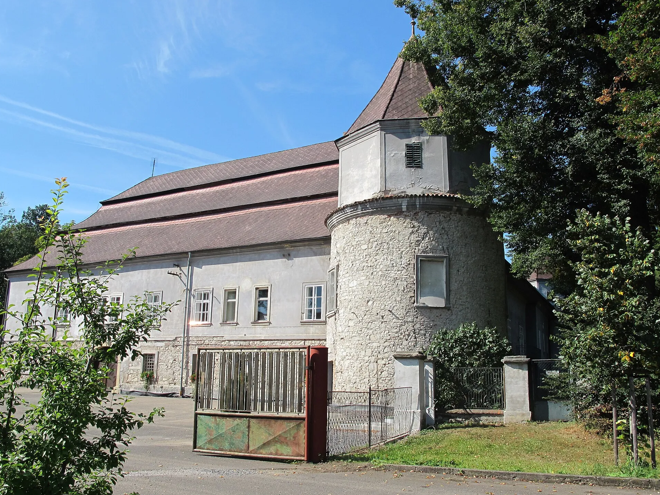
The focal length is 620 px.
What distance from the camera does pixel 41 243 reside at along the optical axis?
5.84m

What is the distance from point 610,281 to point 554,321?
109 ft

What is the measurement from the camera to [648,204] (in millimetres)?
16500

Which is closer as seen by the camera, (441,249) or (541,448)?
(541,448)

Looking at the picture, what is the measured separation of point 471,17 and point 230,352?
12988mm

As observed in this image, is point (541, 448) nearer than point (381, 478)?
No

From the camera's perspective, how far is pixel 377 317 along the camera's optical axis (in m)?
19.5

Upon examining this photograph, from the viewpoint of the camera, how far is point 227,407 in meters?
12.1

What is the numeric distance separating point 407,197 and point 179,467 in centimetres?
1176

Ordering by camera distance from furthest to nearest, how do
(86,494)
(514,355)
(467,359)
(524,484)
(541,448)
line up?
(514,355), (467,359), (541,448), (524,484), (86,494)

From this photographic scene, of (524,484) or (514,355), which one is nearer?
(524,484)

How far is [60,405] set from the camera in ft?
17.1

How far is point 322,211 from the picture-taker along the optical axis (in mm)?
26941

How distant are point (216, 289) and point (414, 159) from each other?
11.7 meters

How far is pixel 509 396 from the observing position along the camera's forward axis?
1572cm

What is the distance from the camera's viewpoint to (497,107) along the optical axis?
18.3 m

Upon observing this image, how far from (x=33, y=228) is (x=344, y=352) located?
162ft

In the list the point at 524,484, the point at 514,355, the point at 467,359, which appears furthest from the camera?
the point at 514,355

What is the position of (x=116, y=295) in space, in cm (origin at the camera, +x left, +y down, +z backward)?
(1061, 239, -3084)

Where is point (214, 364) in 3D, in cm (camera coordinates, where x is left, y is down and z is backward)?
(228, 231, -1231)

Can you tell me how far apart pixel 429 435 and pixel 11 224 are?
56.1 meters

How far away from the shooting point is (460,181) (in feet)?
67.3

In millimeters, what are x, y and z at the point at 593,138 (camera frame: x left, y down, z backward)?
(-6888, -2863, -16354)
